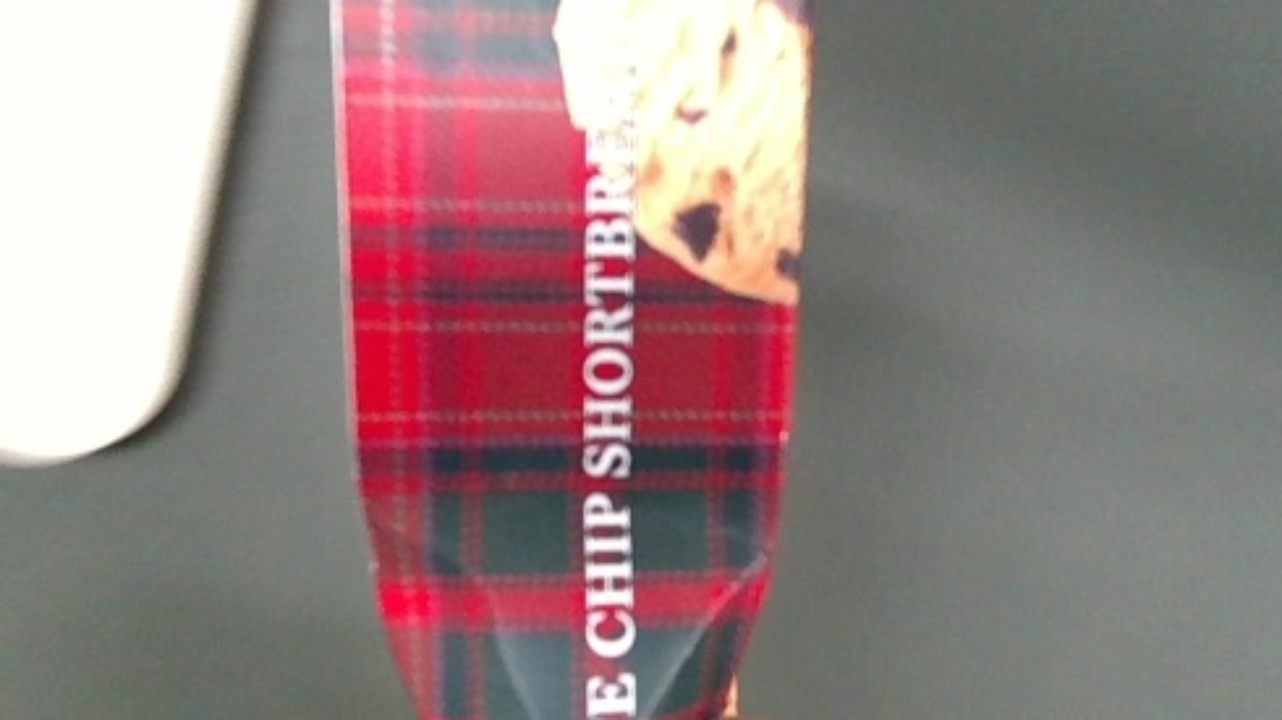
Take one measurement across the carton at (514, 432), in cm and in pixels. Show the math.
Physical size ≈ 3.6 cm
Edge pixels: (354, 432), (788, 432)
Size in the image = 788 − 354 = 434 px
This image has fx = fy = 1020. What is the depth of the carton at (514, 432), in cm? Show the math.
Depth = focal length × physical size ÷ size in the image = 1020 × 3.6 ÷ 434 = 8.5 cm
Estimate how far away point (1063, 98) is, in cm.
28.7
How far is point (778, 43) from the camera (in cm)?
8.2
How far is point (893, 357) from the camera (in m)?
0.295
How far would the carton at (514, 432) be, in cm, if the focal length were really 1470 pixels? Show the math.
Depth = focal length × physical size ÷ size in the image = 1470 × 3.6 ÷ 434 = 12.2 cm
